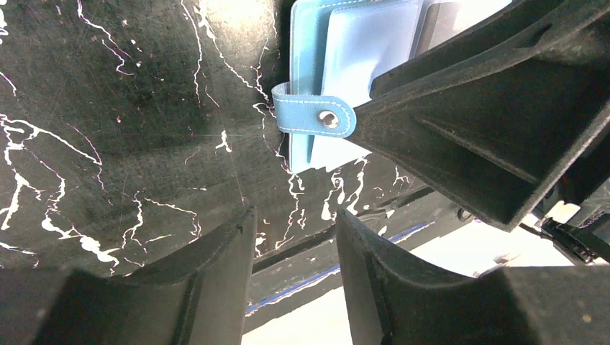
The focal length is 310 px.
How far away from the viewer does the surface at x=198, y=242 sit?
9.8 centimetres from the camera.

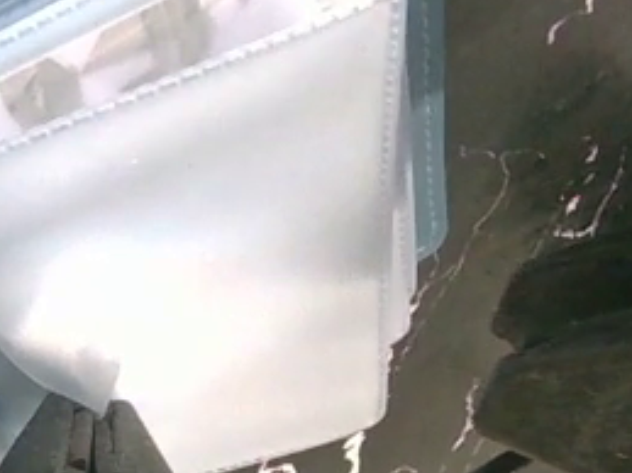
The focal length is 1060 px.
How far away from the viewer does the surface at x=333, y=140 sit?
13.3 centimetres from the camera.

